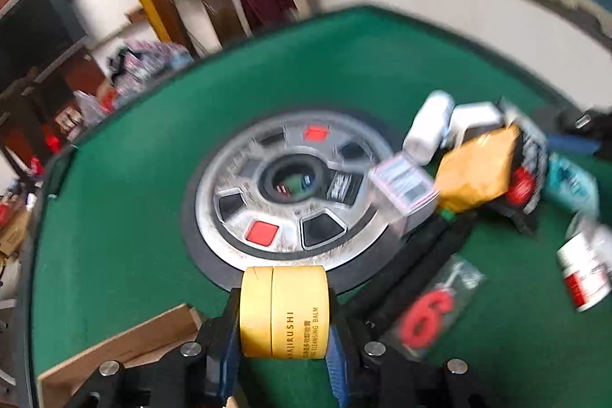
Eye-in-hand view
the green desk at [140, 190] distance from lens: 11.9 inches.
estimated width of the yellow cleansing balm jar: 1.3 inches.
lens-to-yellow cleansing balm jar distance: 3.8 inches.
